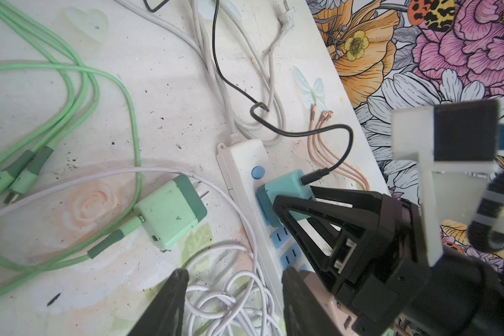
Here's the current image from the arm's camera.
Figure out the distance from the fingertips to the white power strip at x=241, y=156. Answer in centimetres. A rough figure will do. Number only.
14
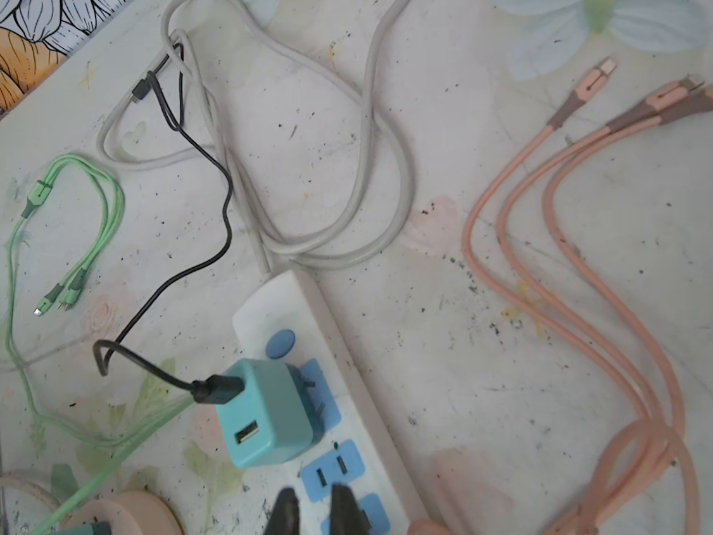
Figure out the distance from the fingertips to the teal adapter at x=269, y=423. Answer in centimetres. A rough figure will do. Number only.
9
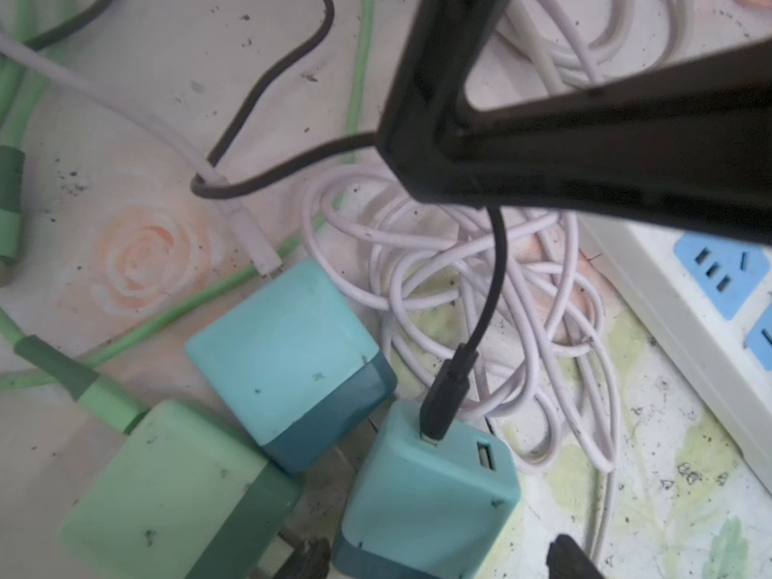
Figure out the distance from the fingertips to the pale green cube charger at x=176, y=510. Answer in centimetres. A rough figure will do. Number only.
7
